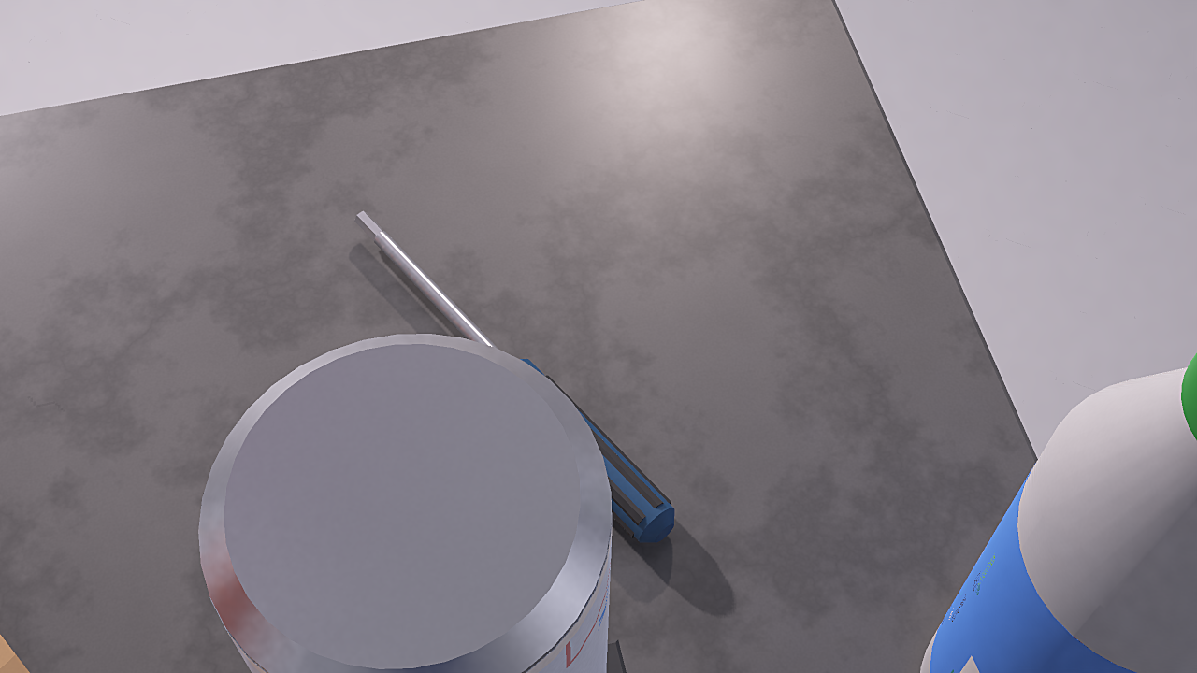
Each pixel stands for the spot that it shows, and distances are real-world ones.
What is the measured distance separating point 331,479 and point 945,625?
8.34 inches

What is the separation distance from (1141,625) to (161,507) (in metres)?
0.26

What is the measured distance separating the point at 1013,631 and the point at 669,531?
115mm

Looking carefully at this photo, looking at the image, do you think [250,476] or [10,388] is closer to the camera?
[250,476]

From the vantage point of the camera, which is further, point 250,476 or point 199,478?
point 199,478

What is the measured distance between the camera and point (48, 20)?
1628 mm

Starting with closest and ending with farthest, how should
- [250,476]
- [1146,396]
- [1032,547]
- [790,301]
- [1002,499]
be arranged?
[250,476] → [1146,396] → [1032,547] → [1002,499] → [790,301]

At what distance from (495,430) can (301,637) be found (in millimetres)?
36

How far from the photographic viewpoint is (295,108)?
47.9cm

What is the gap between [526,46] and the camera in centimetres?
49.4

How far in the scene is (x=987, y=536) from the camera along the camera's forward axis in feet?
1.33

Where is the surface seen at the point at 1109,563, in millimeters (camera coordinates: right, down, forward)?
(91, 40, 267)

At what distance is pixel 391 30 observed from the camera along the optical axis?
1.62 metres

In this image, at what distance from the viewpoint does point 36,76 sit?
5.210ft

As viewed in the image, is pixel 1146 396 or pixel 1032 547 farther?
pixel 1032 547

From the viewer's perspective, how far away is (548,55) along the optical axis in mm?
492

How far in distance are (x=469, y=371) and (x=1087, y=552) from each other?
0.13m

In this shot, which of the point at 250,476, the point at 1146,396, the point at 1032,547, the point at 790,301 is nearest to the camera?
the point at 250,476

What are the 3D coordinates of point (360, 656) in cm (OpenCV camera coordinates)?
(-2.8, 3.8, 17.9)

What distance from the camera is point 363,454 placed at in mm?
192

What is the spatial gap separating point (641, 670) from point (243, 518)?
0.706ft

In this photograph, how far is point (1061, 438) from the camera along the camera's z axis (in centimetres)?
28.4

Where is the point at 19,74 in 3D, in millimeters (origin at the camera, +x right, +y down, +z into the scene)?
(-615, -279, 1589)
